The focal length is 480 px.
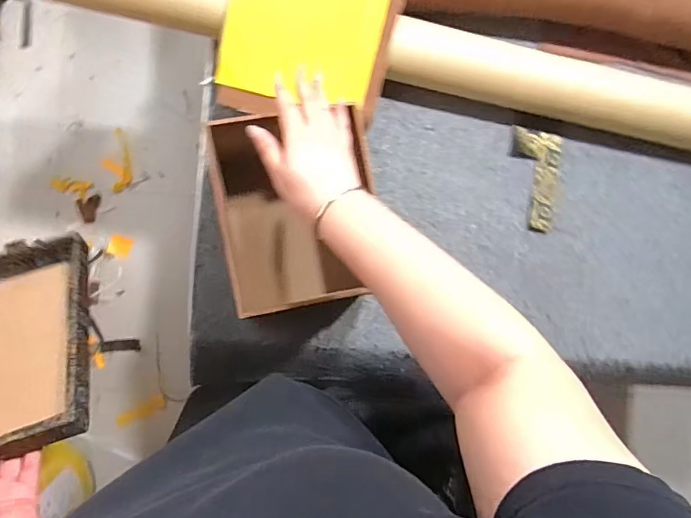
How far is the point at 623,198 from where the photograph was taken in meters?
0.866

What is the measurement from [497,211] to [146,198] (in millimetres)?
1083

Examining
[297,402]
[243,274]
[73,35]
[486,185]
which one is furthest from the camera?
[73,35]

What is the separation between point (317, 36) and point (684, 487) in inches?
76.25

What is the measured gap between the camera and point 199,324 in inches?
30.15

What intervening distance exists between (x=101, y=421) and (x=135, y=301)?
36.0 centimetres

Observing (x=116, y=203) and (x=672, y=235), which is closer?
(x=672, y=235)

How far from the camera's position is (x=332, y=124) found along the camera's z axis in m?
0.550

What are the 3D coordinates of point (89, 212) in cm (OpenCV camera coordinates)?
(-78.3, -14.2, 145.4)

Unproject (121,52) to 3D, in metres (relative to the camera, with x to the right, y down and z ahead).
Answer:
(-0.655, -0.603, 1.399)

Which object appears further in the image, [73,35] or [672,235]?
[73,35]

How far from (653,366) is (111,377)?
1385mm

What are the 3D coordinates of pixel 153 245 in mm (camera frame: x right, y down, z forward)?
(-599, -41, 1485)

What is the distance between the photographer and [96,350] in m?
1.431

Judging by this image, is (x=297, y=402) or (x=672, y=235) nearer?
(x=297, y=402)

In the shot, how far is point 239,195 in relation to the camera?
0.759m

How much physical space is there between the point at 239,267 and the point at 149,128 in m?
0.897

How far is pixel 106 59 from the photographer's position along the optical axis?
55.39 inches

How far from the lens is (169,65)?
4.611ft

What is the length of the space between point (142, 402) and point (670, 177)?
1433mm

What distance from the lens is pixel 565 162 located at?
0.909 meters

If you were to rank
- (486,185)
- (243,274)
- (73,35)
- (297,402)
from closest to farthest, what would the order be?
(297,402) < (243,274) < (486,185) < (73,35)

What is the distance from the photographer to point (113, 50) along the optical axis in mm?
1398
